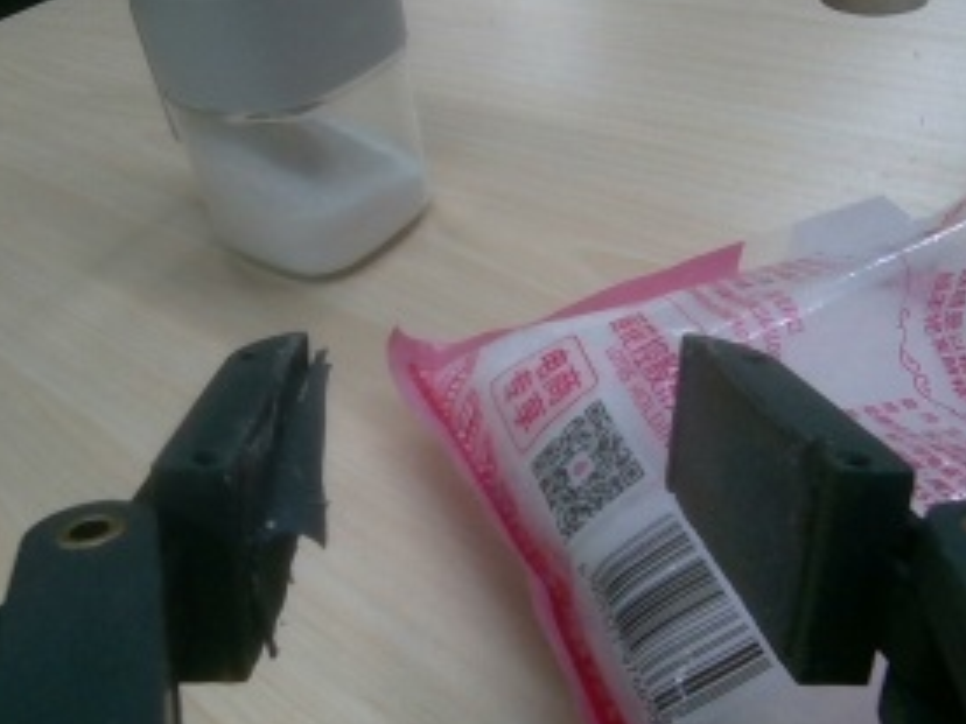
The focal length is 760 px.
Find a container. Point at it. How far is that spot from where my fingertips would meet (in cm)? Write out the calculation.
Where the fingertips would meet: pixel (482, 380), depth ~ 11.2 cm
Container: pixel (278, 82), depth ~ 22.9 cm
Forward = object depth - fingertip depth = 22.9 - 11.2 = 11.7 cm
Right of the fingertips ~ -5.2 cm
Down from the fingertips ~ -8.3 cm
Distance = sqrt(forward**2 + right**2 + down**2) = sqrt(11.7**2 + (-5.2)**2 + (-8.3)**2) = 15.3 cm
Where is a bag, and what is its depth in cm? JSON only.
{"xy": [628, 456], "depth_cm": 14.1}
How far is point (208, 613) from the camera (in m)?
0.071
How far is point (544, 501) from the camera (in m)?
0.154
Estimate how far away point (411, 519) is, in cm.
19.8
